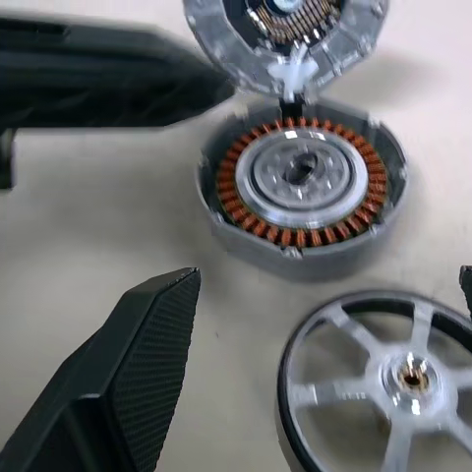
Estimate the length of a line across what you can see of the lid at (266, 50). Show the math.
Physical size ≈ 8.0 cm
Opposite edges: (205, 50), (372, 50)
Apparent size = 372 - 205 = 167 px
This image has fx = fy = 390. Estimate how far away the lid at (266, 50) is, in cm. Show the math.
Distance = focal length × physical size / apparent size = 390 × 8.0 / 167 = 18.7 cm
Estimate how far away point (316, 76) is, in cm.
19.3
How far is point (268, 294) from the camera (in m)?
0.171
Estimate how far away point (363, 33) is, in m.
0.186
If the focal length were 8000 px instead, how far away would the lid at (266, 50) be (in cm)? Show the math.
Distance = focal length × physical size / apparent size = 8000 × 8.0 / 167 = 383.2 cm
